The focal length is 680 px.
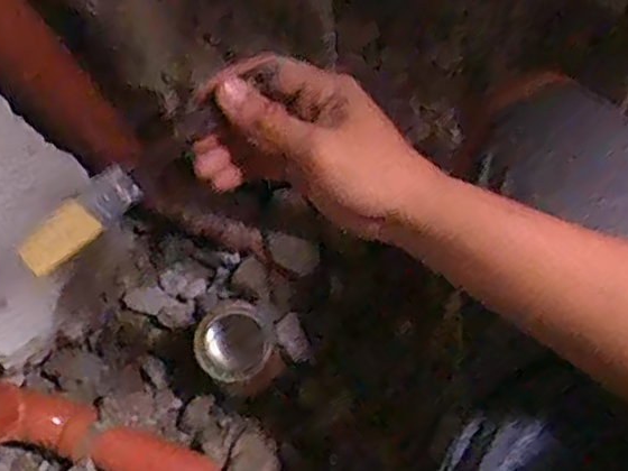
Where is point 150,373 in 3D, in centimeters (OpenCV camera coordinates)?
(-19.7, 16.7, 83.9)

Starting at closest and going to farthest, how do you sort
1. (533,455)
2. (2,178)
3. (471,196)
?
(471,196)
(533,455)
(2,178)

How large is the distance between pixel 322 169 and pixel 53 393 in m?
0.577

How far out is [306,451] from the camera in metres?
0.781

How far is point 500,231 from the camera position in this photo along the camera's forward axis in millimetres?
391

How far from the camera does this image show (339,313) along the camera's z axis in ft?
2.606

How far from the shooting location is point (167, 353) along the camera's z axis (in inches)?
33.31

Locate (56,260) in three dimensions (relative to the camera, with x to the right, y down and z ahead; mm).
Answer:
(-147, 14, 402)

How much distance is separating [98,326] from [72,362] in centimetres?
5.1

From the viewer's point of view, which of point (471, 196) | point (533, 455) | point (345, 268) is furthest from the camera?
point (345, 268)

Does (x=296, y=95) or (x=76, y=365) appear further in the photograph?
(x=76, y=365)

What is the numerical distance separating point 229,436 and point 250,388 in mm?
58

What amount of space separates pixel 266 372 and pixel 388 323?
0.518ft

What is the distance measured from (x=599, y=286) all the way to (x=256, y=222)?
501 mm

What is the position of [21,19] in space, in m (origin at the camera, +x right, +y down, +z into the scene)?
(-0.202, -0.150, 0.487)

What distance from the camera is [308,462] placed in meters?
0.777

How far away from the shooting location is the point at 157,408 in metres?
0.817

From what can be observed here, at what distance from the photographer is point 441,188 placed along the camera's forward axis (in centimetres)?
40.4

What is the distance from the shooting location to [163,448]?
0.778 metres

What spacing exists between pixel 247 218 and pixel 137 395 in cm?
24.4

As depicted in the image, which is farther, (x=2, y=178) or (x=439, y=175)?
(x=2, y=178)

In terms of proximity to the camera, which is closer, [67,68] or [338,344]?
[67,68]

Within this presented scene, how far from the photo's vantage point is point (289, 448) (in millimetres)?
781
